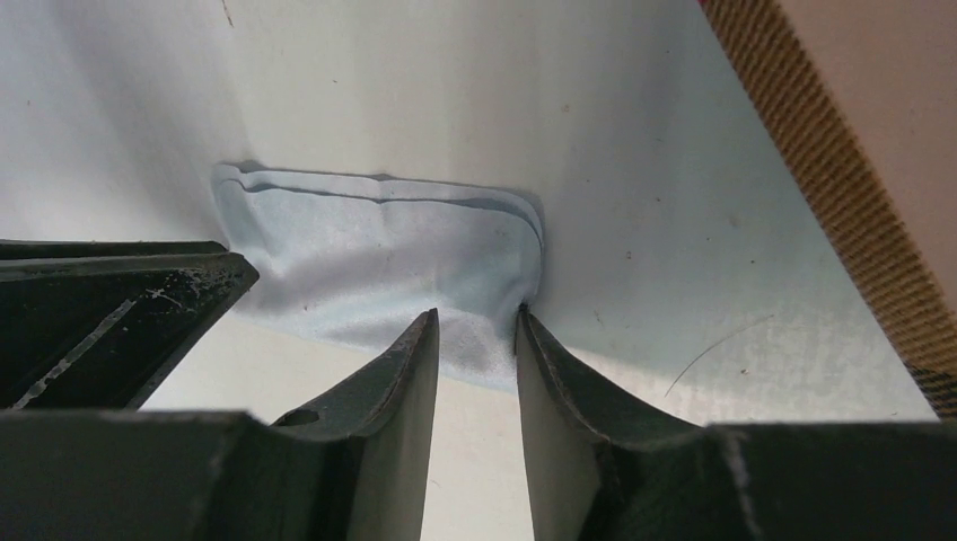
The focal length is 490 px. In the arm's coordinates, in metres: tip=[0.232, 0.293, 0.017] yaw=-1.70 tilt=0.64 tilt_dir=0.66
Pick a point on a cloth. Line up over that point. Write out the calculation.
Cloth: pixel (370, 250)
Going straight down, the gripper lands at: (487, 315)
Gap right in the image ≈ -0.046 m
Gap up in the image ≈ 0.013 m
Image right, in the arm's axes = (cos(yaw), sin(yaw)) = (cos(-1.70), sin(-1.70)) = (-0.129, -0.992)
Image up, in the arm's axes = (-sin(yaw), cos(yaw)) = (0.992, -0.129)
Move = gap right * image right + gap up * image up = -0.046 * (-0.129, -0.992) + 0.013 * (0.992, -0.129) = (0.019, 0.044) m
Target = tip + move = (0.232, 0.293) + (0.019, 0.044) = (0.251, 0.337) m
Length of the move = sqrt(0.019^2 + 0.044^2) = 0.048 m
Lined up before moving (within 0.02 m)? 0.048 >= 0.02, so no
